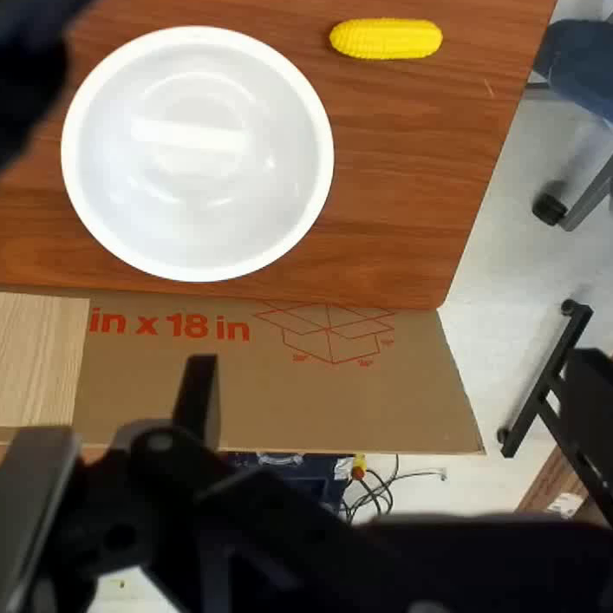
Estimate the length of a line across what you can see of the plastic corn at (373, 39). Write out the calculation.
Actual size ~ 9.2 cm
Edge pixels: (328, 39), (443, 39)
Size in the image = 443 - 328 = 115 px
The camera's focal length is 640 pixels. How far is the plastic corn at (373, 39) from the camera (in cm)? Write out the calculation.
Distance from the camera = focal length * actual size / size in the image = 640 * 9.2 / 115 = 51.2 cm
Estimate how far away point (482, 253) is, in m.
1.614
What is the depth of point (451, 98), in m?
0.553
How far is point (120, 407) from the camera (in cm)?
55.7
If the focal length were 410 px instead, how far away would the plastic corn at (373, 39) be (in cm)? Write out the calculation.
Distance from the camera = focal length * actual size / size in the image = 410 * 9.2 / 115 = 32.8 cm
